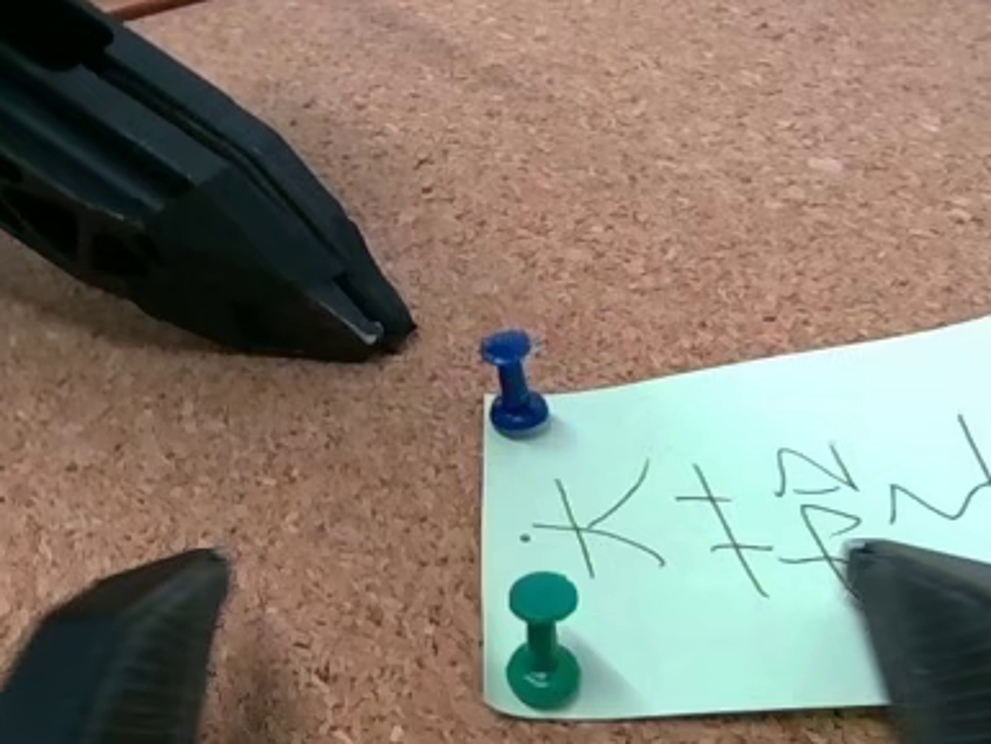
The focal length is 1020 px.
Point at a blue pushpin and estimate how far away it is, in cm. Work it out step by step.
Location: (518, 379)
Edges: (500, 330), (524, 433)
Size in pixels = sqrt((524 - 500)**2 + (433 - 330)**2) = 106 px
Physical size ~ 1.4 cm
Depth = focal length * physical size / size in pixels = 1020 * 1.4 / 106 = 13.5 cm
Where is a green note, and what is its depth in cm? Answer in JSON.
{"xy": [866, 526], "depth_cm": 11.9}
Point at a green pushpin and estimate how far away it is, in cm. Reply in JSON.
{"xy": [536, 637], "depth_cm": 10.1}
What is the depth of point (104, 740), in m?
0.071
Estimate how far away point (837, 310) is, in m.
0.148
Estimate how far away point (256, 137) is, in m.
0.138
